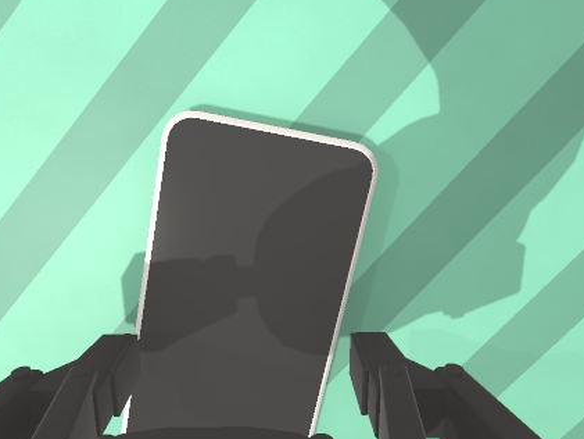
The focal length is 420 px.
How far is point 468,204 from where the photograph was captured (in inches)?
5.75

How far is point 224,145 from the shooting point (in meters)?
0.13

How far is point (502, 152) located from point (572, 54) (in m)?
0.04

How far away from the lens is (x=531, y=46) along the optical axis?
134 millimetres

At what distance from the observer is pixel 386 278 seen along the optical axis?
151 mm

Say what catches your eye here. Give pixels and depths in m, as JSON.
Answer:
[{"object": "phone", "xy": [246, 272], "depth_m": 0.138}]

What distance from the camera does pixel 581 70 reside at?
5.41 inches

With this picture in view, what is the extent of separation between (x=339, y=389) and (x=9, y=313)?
0.12 meters

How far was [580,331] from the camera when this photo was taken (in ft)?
0.53

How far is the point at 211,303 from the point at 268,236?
0.03 meters

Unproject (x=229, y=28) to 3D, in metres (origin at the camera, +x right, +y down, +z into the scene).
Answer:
(-0.019, -0.058, 0.126)

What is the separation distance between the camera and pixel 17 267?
140mm

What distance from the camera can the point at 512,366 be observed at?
16.3 cm

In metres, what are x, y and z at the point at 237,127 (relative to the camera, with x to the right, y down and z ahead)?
(-0.017, -0.028, 0.126)
